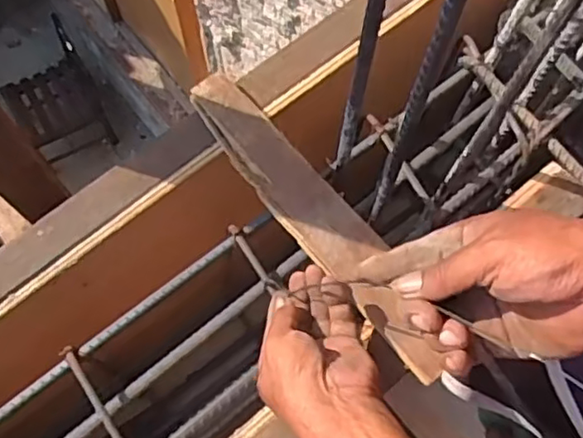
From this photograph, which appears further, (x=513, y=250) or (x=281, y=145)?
(x=281, y=145)

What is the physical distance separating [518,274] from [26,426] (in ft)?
2.17

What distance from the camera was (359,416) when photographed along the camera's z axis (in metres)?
0.40

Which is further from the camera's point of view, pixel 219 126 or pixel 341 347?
pixel 219 126

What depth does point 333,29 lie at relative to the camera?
62.2cm

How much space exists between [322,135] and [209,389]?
384mm

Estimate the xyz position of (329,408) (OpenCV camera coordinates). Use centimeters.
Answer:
(2.4, 12.2, 40.4)

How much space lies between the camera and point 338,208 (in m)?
0.55

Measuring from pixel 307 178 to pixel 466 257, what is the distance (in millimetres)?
229

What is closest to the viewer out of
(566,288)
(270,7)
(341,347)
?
(566,288)

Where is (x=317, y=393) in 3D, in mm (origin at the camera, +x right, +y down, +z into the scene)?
(17, 114, 412)

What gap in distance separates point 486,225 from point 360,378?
0.444ft

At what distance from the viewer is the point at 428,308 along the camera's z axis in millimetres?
370

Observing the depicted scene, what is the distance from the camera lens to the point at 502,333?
384 millimetres

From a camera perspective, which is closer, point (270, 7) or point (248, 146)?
point (248, 146)

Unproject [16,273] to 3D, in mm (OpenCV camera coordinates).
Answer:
(-237, 47, 545)

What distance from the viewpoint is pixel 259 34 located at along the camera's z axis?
1.57m

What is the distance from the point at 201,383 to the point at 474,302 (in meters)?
0.58

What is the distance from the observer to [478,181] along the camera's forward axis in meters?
0.62

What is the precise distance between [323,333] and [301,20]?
96.7 cm

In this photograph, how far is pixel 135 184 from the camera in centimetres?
56.5

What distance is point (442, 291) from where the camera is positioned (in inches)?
14.51

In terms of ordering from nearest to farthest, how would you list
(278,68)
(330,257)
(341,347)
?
1. (341,347)
2. (330,257)
3. (278,68)
